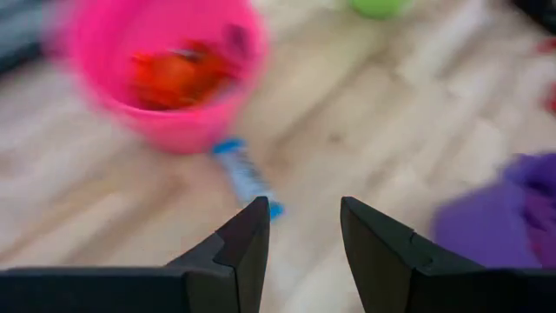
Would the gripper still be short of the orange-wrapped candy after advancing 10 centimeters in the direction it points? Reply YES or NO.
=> YES.
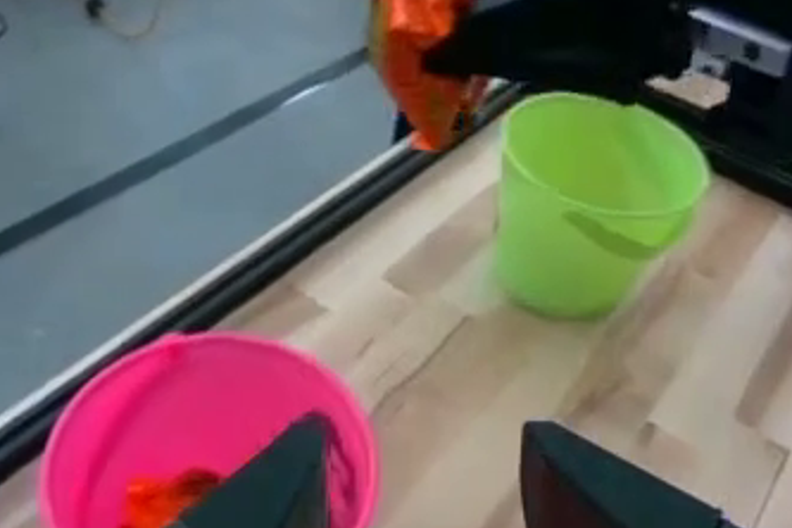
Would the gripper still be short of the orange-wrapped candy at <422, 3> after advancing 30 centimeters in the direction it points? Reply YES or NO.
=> NO.
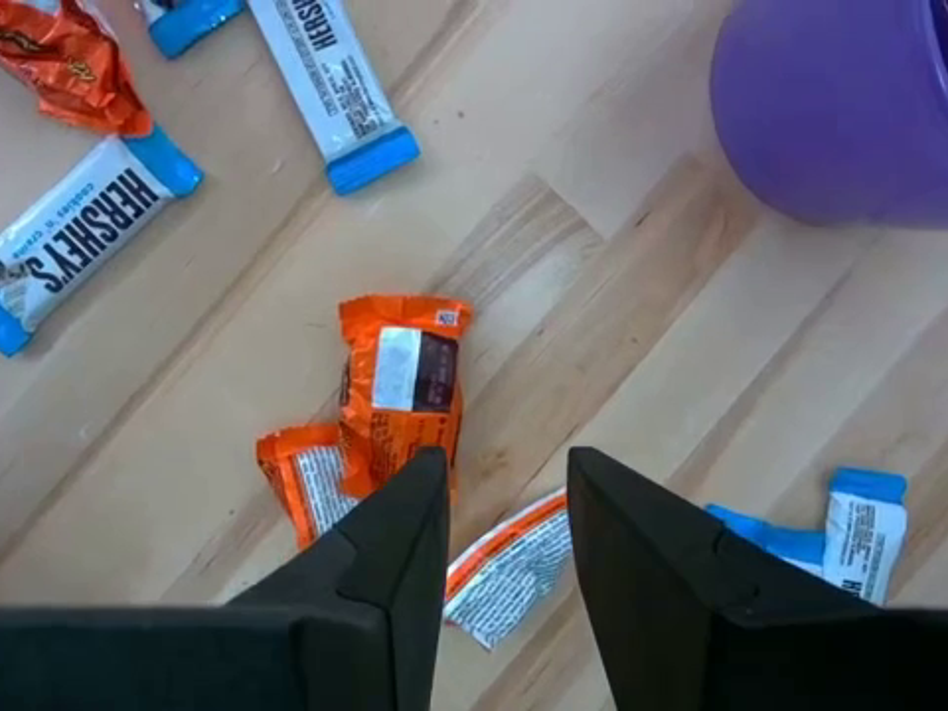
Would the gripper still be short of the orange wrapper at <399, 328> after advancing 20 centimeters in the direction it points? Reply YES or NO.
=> NO.
